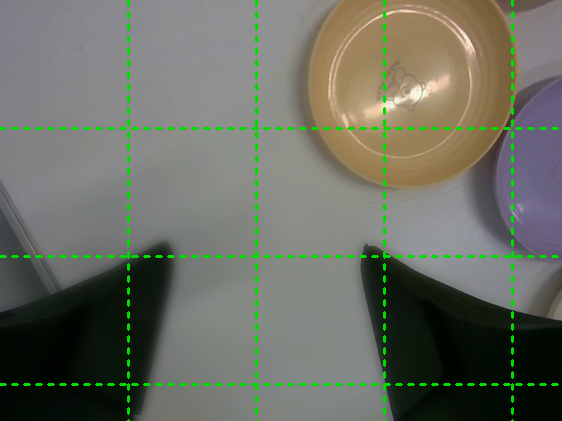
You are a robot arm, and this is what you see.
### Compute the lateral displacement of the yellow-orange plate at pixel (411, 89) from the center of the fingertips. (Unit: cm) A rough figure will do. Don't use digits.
Thirteen centimetres right

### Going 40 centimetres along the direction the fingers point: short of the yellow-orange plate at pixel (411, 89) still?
Nope

